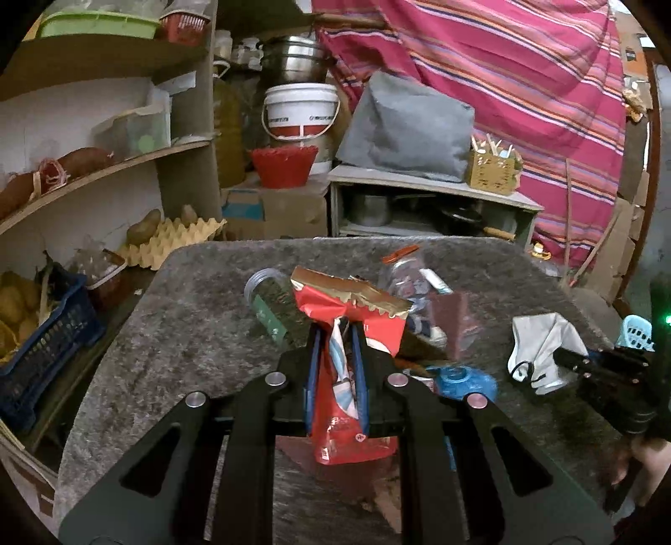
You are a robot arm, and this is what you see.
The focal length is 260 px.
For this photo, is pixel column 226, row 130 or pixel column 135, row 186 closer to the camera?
pixel column 135, row 186
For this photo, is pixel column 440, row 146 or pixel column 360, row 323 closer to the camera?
pixel column 360, row 323
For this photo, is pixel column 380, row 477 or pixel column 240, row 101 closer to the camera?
pixel column 380, row 477
